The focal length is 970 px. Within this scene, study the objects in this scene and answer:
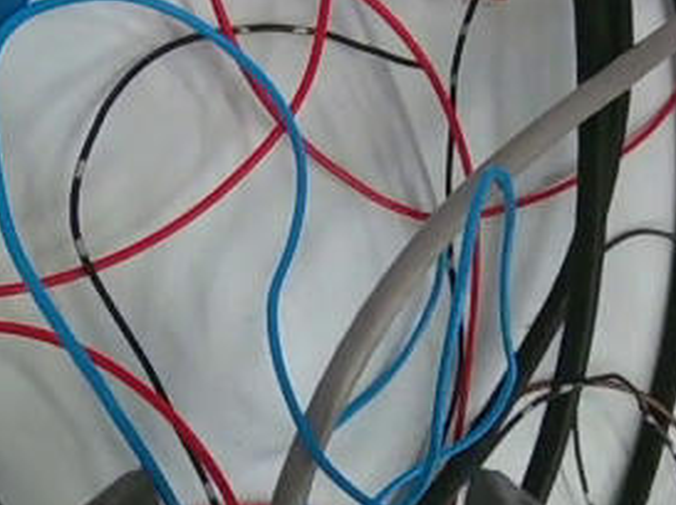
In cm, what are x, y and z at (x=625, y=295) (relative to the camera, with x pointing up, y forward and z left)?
(-1.2, 25.9, -7.6)

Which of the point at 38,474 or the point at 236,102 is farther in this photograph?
the point at 236,102

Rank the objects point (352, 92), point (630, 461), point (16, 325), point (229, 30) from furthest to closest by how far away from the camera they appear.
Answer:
point (630, 461), point (352, 92), point (229, 30), point (16, 325)

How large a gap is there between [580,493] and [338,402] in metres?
0.111

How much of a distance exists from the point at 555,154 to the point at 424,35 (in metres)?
0.046

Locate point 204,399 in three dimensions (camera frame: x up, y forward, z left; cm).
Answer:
(-2.9, 18.9, 2.6)

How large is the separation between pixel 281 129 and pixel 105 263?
0.044 m

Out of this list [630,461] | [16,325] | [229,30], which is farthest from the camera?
[630,461]

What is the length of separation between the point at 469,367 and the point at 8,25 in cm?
12.5

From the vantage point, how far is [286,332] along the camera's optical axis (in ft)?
0.654

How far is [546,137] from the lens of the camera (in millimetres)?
191

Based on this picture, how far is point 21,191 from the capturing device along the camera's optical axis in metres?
0.169

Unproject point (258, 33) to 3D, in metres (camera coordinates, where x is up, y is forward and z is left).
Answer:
(0.042, 0.195, 0.016)

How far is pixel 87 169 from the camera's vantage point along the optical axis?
176 millimetres

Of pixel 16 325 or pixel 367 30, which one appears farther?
pixel 367 30

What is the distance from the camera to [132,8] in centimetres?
18.0

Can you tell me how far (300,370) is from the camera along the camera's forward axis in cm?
20.1

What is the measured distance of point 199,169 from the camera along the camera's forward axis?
188 mm

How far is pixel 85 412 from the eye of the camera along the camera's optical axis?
6.90 inches

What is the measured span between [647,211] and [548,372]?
0.055m

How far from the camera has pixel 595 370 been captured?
0.254 metres

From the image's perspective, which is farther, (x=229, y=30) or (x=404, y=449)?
(x=404, y=449)

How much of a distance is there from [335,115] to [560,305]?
0.070m
